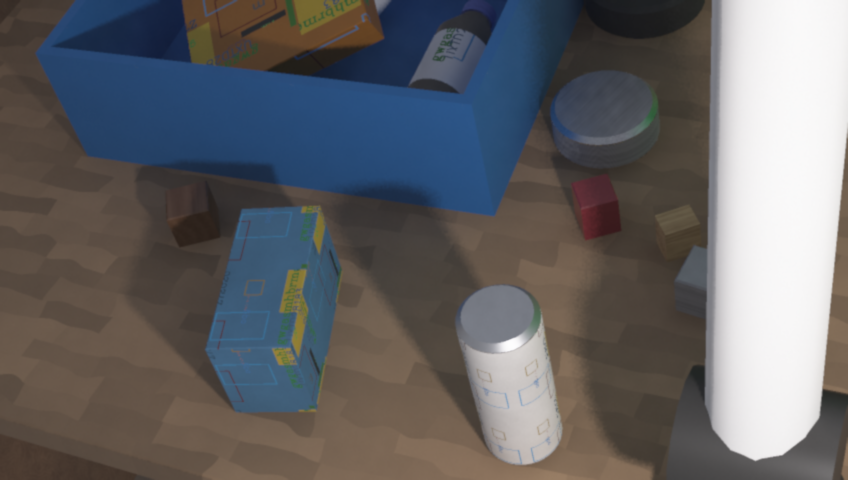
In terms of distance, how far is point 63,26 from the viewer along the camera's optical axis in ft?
3.702

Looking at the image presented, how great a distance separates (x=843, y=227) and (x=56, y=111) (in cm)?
70.0

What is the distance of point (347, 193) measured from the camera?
1109 millimetres

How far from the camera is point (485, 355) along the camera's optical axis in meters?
0.818

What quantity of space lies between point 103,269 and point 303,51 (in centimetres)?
24.0

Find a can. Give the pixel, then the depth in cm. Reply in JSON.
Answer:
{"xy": [605, 119], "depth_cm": 106.4}

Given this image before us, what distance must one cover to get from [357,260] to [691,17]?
365mm

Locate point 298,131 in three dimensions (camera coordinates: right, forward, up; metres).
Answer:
(-0.099, 1.069, 0.085)

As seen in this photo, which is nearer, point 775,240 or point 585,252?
point 775,240

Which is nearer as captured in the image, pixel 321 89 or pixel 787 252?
pixel 787 252

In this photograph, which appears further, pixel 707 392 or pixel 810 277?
pixel 707 392

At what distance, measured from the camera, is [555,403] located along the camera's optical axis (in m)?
0.887

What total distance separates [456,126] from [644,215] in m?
0.163

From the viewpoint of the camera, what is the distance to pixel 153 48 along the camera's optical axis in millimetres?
1253

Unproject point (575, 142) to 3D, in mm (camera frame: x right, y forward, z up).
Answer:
(118, 1061, 76)

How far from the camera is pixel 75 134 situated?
1.222 metres

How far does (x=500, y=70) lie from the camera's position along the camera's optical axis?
40.40 inches

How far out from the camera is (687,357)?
0.945 m

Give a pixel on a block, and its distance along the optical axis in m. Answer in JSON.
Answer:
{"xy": [677, 232], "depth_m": 0.983}
